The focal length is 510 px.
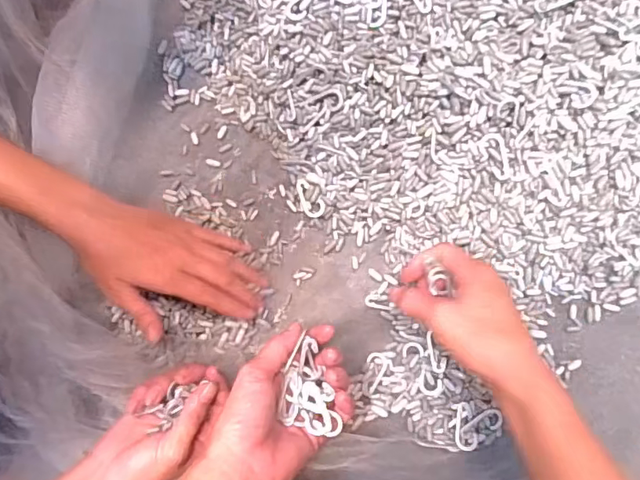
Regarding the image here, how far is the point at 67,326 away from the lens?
416mm

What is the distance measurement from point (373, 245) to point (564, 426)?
20.9 cm

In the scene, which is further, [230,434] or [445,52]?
[445,52]

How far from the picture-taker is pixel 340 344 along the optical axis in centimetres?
43.3

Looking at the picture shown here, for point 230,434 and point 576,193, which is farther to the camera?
point 576,193

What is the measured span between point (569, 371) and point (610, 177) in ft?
0.511

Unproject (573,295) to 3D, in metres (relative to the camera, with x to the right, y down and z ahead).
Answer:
(0.209, 0.046, 0.418)

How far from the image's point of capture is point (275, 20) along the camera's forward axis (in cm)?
43.1

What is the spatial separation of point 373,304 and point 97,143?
278mm

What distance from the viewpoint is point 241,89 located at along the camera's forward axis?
0.466 metres

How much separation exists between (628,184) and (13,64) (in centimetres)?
54.6

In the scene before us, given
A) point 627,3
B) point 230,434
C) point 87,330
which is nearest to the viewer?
point 230,434

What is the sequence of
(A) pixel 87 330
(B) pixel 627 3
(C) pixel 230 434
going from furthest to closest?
(A) pixel 87 330, (B) pixel 627 3, (C) pixel 230 434

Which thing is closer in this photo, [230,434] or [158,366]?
[230,434]

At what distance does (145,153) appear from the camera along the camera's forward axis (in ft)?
1.537

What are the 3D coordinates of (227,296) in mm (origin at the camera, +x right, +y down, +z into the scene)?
(-74, 45, 409)

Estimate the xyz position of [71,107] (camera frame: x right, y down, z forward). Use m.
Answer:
(-0.210, -0.112, 0.429)

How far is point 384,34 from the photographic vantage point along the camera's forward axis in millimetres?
430

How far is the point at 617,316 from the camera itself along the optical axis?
1.349 ft

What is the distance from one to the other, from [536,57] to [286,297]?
27.4cm

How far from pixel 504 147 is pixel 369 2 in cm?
16.7

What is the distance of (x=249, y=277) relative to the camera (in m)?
0.433

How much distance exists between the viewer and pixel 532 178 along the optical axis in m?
0.391
